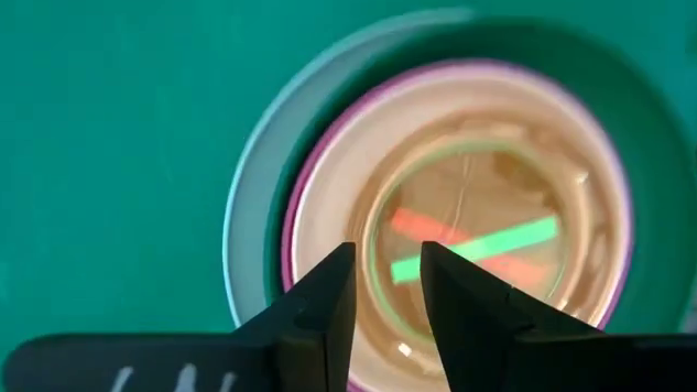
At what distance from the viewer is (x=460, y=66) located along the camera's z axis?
0.578 feet

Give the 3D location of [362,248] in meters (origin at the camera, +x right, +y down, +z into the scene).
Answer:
(0.007, 0.027, 0.187)

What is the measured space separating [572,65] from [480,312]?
0.736 feet

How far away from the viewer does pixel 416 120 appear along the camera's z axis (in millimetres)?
180

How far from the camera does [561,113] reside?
18.5cm

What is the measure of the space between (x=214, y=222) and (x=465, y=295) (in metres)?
0.167

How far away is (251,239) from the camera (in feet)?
0.629

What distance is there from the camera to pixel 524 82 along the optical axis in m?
0.180

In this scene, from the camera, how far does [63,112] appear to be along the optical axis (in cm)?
18.6

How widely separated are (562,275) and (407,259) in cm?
9.1

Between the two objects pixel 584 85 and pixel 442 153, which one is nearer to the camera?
pixel 442 153

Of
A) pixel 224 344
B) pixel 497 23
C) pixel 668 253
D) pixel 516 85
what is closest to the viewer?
pixel 224 344

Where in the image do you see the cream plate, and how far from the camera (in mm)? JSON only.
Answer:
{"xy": [327, 207], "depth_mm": 179}

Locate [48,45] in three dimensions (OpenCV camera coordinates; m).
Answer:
(-0.151, -0.076, 0.181)

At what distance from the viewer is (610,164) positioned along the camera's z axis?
191mm

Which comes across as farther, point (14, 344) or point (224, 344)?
point (14, 344)

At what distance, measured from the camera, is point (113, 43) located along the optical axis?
0.609 feet

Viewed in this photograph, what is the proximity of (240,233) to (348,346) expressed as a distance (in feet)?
0.394
